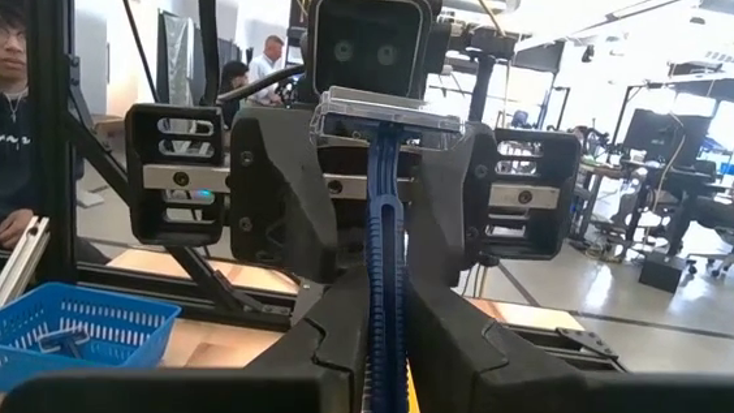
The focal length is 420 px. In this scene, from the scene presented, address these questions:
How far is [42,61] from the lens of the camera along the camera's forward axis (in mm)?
435

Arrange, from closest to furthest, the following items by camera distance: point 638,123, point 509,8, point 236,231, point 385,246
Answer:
point 385,246 < point 236,231 < point 638,123 < point 509,8

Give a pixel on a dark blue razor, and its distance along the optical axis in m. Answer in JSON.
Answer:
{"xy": [388, 235], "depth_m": 0.105}

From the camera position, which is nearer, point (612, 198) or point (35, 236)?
point (35, 236)

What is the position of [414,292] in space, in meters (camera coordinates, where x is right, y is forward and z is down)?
(0.010, 0.091, 0.018)

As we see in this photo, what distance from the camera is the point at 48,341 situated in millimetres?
414

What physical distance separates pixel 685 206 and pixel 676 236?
11.67 inches

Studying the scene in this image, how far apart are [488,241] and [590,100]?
518.5 centimetres

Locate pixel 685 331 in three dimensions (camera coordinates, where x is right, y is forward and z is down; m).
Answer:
(2.115, 2.851, 0.832)

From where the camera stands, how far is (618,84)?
4.527 m

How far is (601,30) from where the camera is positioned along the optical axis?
178.02 inches

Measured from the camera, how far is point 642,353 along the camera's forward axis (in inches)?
96.82

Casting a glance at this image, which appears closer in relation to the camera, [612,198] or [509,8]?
[612,198]

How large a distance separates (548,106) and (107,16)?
4369mm

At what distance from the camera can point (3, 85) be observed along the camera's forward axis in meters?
1.009

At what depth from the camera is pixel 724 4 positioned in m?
4.055

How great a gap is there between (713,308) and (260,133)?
4.263 metres

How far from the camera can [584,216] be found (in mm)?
4391
